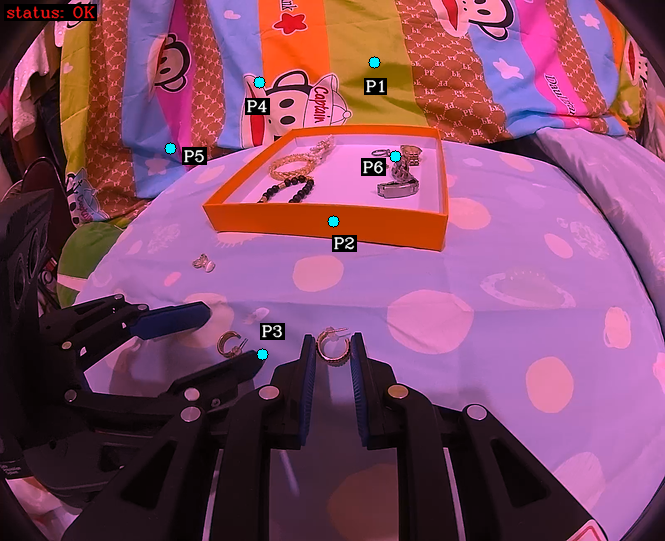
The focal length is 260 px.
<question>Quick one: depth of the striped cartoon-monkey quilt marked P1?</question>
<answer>0.334m</answer>
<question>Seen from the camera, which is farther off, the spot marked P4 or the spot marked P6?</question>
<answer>The spot marked P4</answer>
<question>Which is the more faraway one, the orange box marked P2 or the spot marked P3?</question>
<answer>The orange box marked P2</answer>
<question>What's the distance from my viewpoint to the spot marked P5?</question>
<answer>0.484m</answer>
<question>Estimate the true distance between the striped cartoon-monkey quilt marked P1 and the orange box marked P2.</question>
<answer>0.385m</answer>
